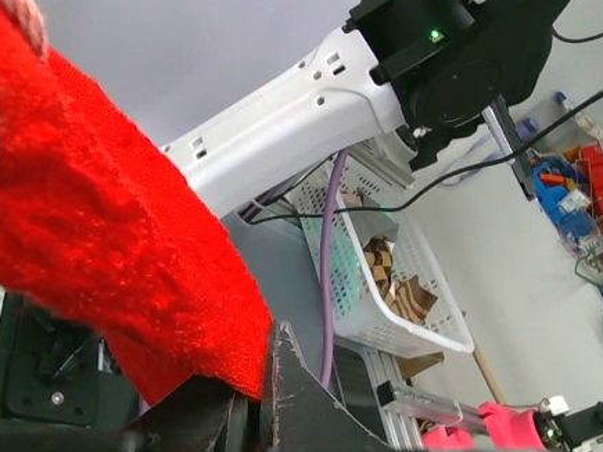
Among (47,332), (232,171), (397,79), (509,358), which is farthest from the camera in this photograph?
(509,358)

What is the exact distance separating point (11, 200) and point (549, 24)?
317mm

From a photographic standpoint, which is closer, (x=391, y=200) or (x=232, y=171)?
(x=232, y=171)

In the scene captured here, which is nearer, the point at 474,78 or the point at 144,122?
the point at 474,78

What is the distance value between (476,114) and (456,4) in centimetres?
7.1

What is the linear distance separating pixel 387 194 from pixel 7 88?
97.7 centimetres

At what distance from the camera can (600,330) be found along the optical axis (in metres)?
2.077

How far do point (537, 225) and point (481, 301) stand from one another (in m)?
0.437

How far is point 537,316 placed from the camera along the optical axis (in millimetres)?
2242

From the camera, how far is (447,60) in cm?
31.3

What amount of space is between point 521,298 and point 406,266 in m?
1.597

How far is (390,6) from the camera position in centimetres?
33.8

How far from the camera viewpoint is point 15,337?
1.365ft

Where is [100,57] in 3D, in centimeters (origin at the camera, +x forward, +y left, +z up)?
(61.5, 22.9, 19.2)

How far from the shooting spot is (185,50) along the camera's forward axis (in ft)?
2.058

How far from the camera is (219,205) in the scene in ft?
1.240

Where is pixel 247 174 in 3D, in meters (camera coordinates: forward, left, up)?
(0.363, 0.036, 0.035)

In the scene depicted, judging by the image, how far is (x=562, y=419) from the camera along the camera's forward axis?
0.867m

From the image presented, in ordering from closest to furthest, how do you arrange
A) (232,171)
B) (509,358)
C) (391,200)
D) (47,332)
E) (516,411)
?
(232,171), (47,332), (516,411), (391,200), (509,358)

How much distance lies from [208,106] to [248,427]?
2.123 ft

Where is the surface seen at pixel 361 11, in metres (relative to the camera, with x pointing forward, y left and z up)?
(0.344, -0.037, 0.135)

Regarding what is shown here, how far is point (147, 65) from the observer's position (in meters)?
0.632

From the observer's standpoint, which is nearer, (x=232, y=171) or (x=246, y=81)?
(x=232, y=171)
